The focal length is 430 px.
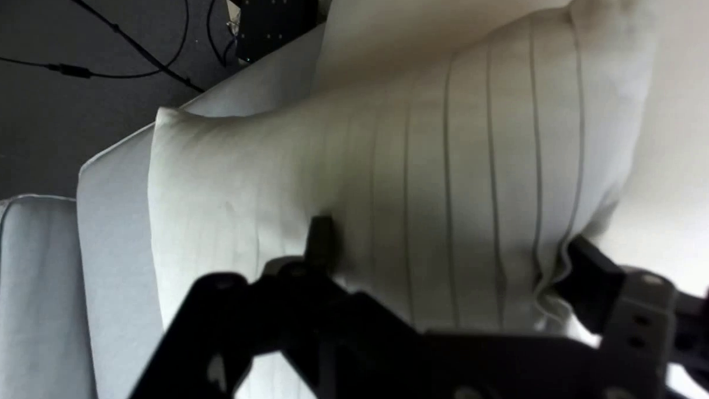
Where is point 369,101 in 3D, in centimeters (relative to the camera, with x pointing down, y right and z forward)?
(-3.8, 0.6, 16.6)

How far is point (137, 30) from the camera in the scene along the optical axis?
1.33 m

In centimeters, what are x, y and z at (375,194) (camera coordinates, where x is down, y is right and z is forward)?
(-0.2, 0.7, 15.2)

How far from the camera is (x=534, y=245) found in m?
0.14

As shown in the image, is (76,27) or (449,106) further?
(76,27)

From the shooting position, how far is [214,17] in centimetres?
117.1

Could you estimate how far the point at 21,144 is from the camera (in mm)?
1616

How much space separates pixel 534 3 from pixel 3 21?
2351 millimetres

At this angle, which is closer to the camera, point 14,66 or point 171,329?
point 171,329

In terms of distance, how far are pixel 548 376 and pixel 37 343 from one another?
60.8 cm

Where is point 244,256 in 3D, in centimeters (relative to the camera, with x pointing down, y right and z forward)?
(2.6, -4.9, 19.1)

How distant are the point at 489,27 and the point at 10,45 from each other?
2206mm

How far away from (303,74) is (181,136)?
0.779 feet

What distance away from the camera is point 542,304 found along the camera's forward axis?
0.459 feet

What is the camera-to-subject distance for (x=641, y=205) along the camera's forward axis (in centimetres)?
20.3

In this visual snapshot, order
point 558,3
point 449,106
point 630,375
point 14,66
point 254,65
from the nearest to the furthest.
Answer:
point 630,375, point 449,106, point 558,3, point 254,65, point 14,66

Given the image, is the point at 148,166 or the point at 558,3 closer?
the point at 558,3

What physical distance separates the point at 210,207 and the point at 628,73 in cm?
17.3

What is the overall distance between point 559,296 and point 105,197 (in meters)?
0.58

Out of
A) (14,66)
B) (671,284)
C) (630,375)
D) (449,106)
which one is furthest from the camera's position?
(14,66)

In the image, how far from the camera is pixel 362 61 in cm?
26.2

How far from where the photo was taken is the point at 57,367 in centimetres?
51.3

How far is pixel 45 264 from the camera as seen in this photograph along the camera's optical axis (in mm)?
547
